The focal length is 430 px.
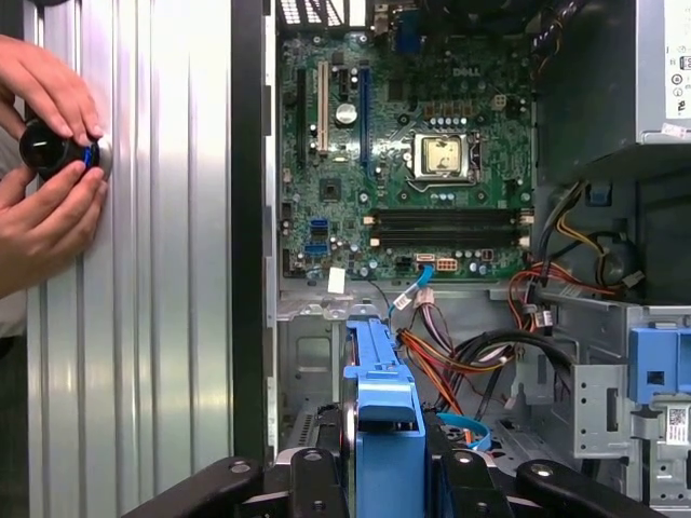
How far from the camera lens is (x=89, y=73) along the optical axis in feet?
1.443

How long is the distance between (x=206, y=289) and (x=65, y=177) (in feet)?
0.548

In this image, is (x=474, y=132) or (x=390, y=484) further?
(x=474, y=132)

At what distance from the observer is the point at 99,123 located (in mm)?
439

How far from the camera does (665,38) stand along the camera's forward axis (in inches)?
10.73

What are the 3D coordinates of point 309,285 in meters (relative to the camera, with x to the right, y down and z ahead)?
(-0.036, 0.021, 0.425)

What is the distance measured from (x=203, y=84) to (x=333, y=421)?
40.5cm

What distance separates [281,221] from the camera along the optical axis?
415 millimetres

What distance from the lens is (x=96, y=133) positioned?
0.422 m

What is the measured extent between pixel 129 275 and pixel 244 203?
0.248 meters

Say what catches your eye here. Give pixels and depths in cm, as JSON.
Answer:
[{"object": "small black knob", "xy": [49, 146], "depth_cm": 39.8}, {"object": "blue bracket", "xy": [383, 431], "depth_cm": 13.2}]

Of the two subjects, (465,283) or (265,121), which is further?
(465,283)

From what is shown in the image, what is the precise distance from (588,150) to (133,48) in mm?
445

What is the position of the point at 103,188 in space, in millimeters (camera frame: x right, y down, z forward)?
(-248, -78, 434)

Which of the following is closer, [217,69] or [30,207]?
[30,207]

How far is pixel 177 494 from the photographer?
95mm

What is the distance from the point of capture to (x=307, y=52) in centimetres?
42.0

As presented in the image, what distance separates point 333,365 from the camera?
42.4 centimetres
